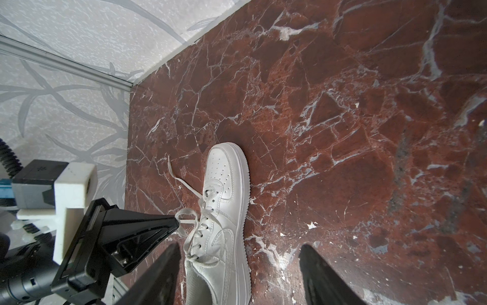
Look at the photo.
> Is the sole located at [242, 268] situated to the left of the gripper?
nope
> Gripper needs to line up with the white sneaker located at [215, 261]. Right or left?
left
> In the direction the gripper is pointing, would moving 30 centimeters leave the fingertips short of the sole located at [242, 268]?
nope
